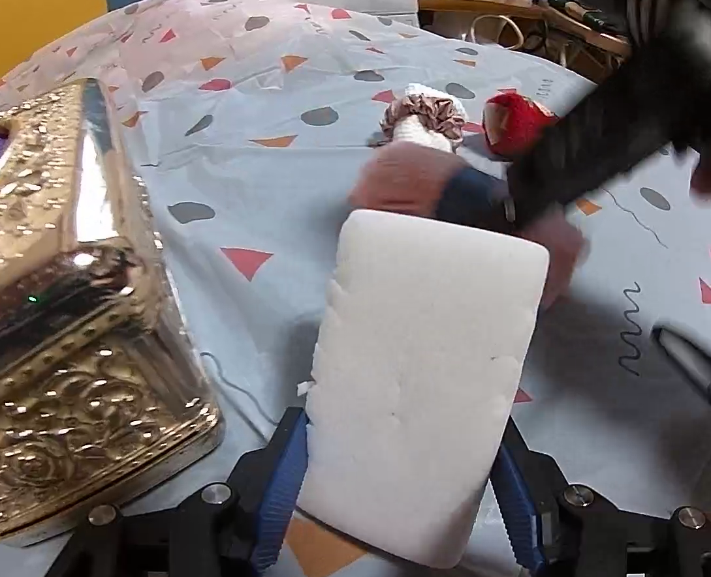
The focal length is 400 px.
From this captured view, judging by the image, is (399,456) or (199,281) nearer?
(399,456)

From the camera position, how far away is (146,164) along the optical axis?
262 mm

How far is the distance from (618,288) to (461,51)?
0.427 m

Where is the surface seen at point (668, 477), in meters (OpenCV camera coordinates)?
(0.136, 0.082, 0.121)

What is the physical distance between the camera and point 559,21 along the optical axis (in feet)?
3.818

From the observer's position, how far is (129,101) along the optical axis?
36.4 cm

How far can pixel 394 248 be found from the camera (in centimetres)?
11.0

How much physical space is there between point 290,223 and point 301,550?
6.48 inches

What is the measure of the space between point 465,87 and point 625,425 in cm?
36.1

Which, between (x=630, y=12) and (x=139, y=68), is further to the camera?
(x=139, y=68)

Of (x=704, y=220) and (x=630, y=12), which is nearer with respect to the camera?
(x=630, y=12)

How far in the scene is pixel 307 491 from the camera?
0.371 feet

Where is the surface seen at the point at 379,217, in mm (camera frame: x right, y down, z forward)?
(7, -21, 115)

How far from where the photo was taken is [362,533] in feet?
0.348

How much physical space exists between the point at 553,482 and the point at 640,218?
0.857ft

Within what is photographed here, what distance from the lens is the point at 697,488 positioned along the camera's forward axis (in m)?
0.114

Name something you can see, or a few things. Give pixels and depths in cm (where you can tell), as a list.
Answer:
- gold tissue box [20,312]
- white foam sponge [431,371]: 10.1 cm

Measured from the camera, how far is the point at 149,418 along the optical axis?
0.102 m
